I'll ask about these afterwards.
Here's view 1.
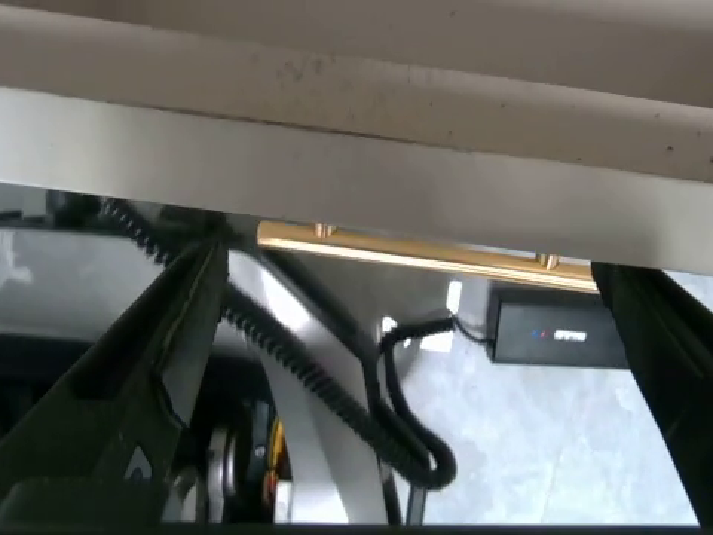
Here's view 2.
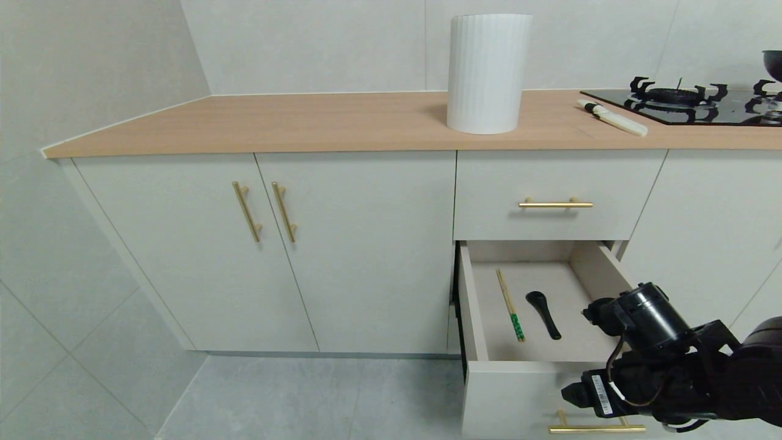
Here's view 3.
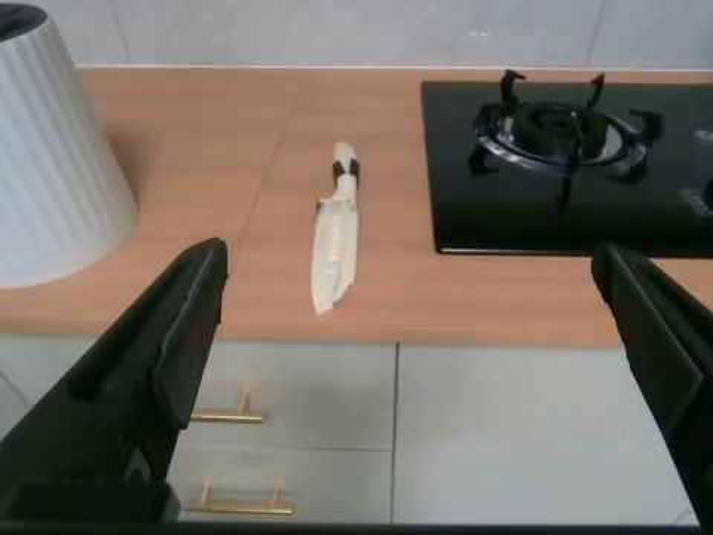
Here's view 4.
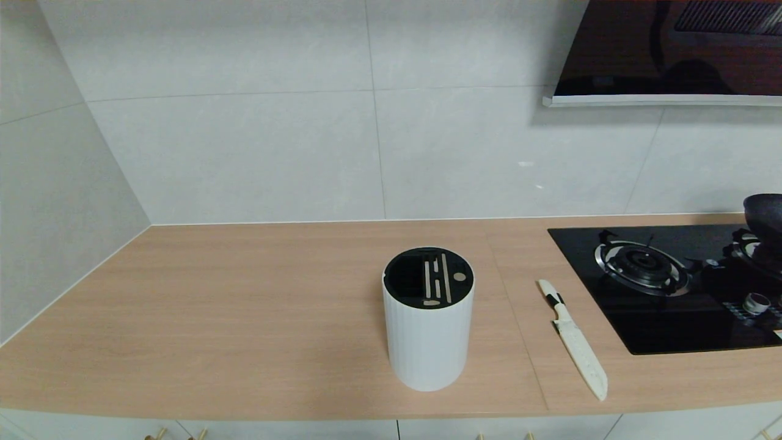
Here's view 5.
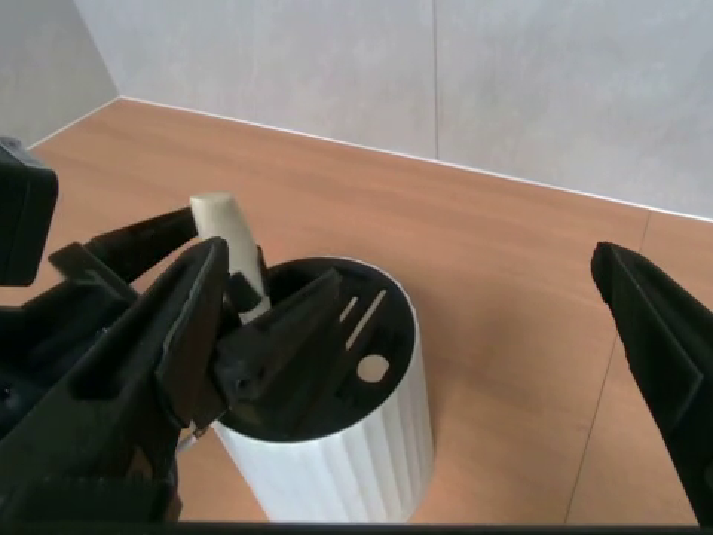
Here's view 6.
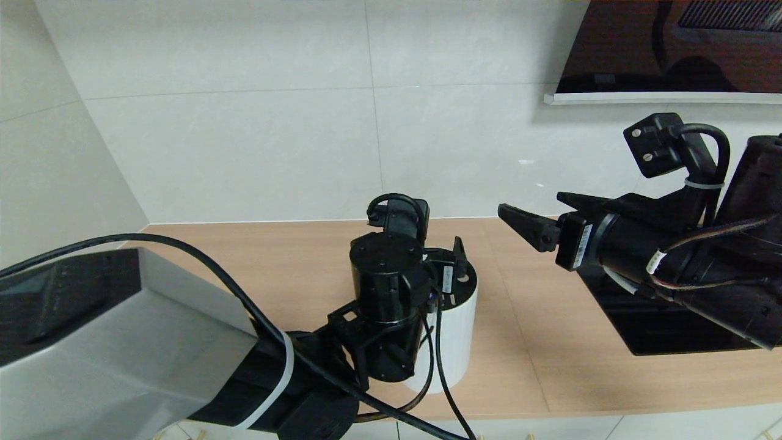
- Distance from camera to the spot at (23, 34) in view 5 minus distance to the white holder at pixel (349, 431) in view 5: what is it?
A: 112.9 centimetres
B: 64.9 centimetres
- B
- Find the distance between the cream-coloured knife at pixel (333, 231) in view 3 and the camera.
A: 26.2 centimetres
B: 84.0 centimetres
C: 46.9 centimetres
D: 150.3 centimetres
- C
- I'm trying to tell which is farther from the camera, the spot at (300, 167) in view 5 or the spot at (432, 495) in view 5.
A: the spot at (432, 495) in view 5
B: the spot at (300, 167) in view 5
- B
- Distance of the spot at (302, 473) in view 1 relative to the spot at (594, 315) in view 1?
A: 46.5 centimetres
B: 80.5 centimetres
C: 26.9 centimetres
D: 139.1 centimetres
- A
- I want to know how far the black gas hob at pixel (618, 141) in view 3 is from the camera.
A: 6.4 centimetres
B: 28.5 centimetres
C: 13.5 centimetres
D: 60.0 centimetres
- D
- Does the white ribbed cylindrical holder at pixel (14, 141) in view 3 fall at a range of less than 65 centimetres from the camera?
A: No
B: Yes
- B
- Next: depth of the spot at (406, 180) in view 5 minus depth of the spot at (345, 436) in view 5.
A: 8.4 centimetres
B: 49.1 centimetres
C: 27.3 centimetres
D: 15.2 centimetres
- B
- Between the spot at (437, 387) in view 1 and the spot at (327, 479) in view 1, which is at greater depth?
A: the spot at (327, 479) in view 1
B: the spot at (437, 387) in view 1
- B
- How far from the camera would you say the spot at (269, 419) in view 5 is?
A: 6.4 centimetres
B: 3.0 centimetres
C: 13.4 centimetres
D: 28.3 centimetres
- D
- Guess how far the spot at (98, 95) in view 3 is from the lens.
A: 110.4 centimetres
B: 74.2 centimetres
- B
